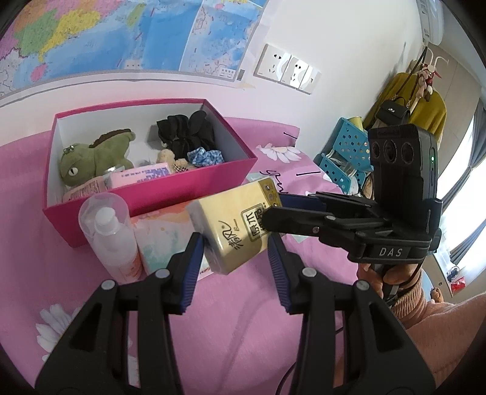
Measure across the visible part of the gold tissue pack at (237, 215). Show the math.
Real size ~ 4.8 cm
Endpoints: (227, 190), (254, 256)
Apparent size = sqrt((254 - 227)**2 + (256 - 190)**2) = 71 px
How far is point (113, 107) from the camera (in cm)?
21.3
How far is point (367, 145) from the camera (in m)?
0.649
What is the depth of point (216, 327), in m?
0.170
